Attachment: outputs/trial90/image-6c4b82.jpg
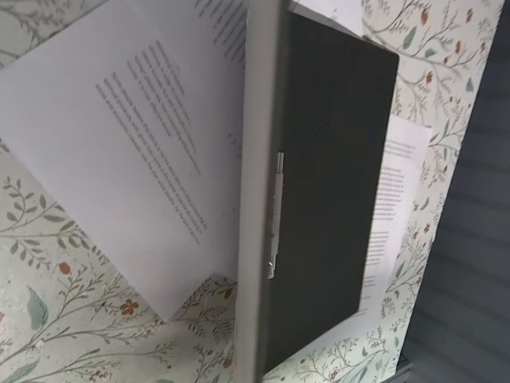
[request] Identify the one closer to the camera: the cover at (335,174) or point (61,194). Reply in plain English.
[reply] Between the cover at (335,174) and point (61,194), the one closer to the camera is point (61,194).
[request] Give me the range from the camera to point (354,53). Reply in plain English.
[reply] Looking through the camera, point (354,53) is about 39.5 centimetres away.
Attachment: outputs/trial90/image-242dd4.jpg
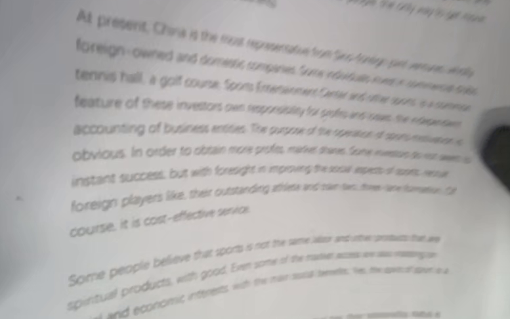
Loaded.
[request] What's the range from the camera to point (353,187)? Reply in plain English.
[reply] Along the camera's viewing axis, point (353,187) is 16.6 centimetres out.
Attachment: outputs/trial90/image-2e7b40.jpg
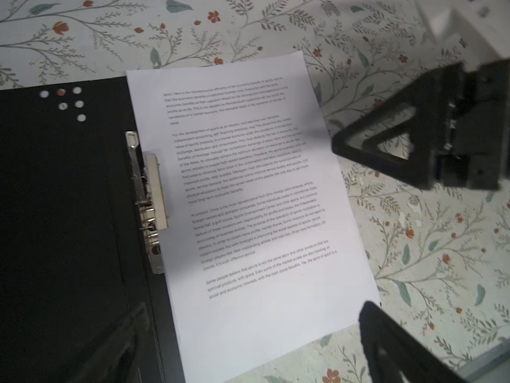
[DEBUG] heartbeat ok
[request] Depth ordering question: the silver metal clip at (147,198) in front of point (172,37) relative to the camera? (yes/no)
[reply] yes
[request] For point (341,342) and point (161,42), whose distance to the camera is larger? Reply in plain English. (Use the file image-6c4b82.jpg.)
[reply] When point (341,342) and point (161,42) are compared by camera distance, the farther is point (341,342).
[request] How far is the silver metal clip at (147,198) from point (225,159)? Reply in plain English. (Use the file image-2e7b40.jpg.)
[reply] Measured in 3D, the distance from the silver metal clip at (147,198) to point (225,159) is 8.8 centimetres.
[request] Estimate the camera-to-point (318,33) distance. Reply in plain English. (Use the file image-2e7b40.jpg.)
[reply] From the lens, point (318,33) is about 30.0 centimetres away.
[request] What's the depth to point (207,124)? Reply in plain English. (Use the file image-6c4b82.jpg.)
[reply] From where the picture was taken, point (207,124) is about 30.2 centimetres away.
